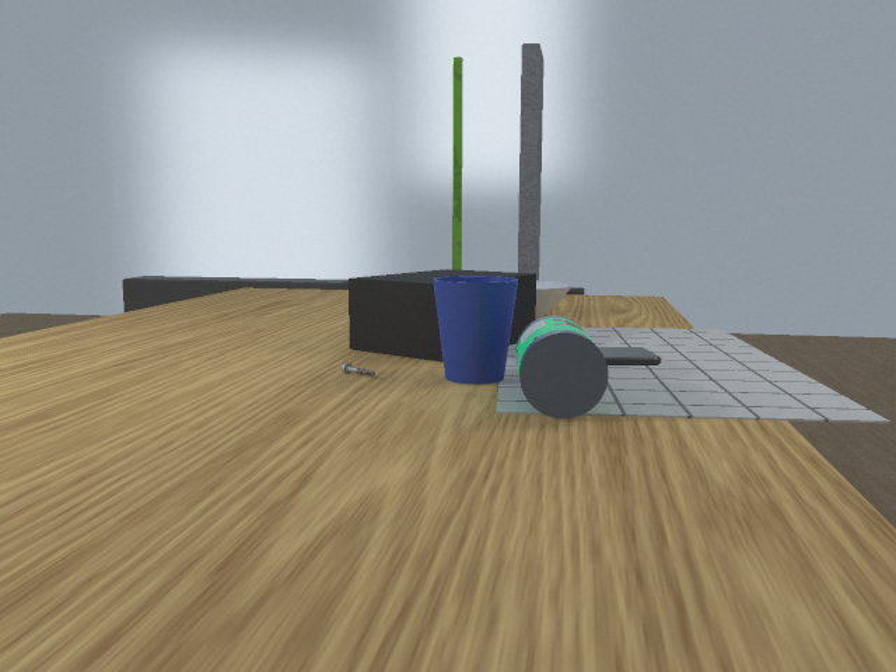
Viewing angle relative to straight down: 81 degrees
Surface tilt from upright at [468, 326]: 7 degrees
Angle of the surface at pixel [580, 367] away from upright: 0 degrees
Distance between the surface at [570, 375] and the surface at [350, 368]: 25.8 centimeters
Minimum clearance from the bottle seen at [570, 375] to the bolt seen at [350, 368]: 14.3 centimeters
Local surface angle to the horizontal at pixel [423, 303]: 90 degrees
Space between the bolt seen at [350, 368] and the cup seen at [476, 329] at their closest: 6.7 centimeters
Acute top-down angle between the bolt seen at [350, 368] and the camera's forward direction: 47 degrees
